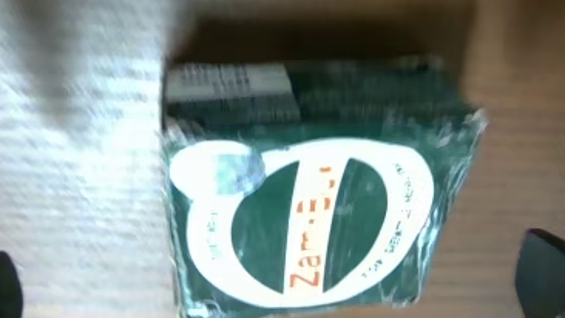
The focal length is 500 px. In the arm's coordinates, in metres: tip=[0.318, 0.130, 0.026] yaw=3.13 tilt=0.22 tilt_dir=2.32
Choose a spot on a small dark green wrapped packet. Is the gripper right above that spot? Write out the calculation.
Small dark green wrapped packet: at (323, 198)
Going straight down, the gripper lands at: (243, 228)
Error right in the image ≈ 0.017 m
Error up in the image ≈ 0.006 m
Image right, in the arm's axes = (cos(yaw), sin(yaw)) = (cos(3.13), sin(3.13)) = (-1.000, 0.012)
Image up, in the arm's axes = (-sin(yaw), cos(yaw)) = (-0.012, -1.000)
Move = error right × image right + error up × image up = 0.017 × (-1.000, 0.012) + 0.006 × (-0.012, -1.000) = (-0.017, -0.006) m
Target = tip + move = (0.318, 0.130) + (-0.017, -0.006) = (0.301, 0.124) m
Length of the move = √((-0.017)² + (-0.006)²) = 0.018 m
Lined up (within 0.02 m)? 0.018 < 0.02, so yes
